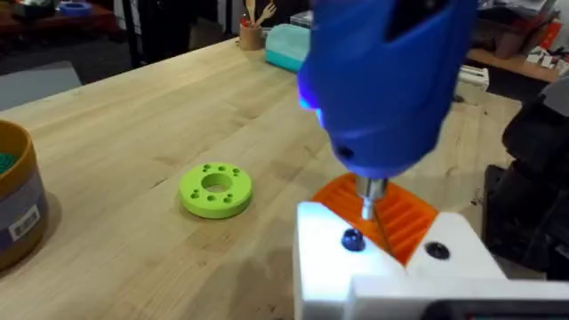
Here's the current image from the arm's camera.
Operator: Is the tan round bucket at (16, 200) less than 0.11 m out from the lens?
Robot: No
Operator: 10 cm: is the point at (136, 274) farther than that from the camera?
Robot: Yes
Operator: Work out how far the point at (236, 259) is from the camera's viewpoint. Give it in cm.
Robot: About 33 cm.
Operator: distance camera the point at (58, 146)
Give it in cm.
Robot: I'd say 44 cm.
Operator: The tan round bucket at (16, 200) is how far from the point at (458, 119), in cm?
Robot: Somewhere around 69 cm.
